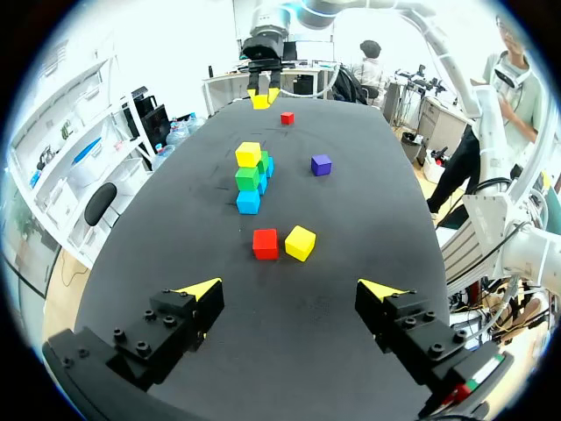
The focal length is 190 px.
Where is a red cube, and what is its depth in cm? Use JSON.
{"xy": [266, 246], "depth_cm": 23.5}
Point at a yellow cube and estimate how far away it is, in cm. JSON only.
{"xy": [299, 243], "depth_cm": 23.5}
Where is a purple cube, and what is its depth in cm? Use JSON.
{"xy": [320, 161], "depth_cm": 34.4}
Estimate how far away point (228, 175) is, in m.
0.376
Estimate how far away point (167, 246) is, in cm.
26.7
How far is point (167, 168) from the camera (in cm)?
41.9
